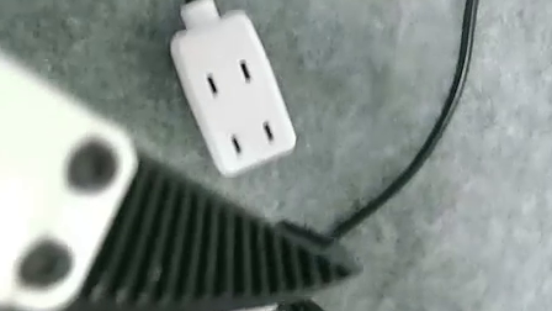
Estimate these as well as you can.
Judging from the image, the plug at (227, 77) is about 5.9 centimeters long.
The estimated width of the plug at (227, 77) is 3.1 centimeters.
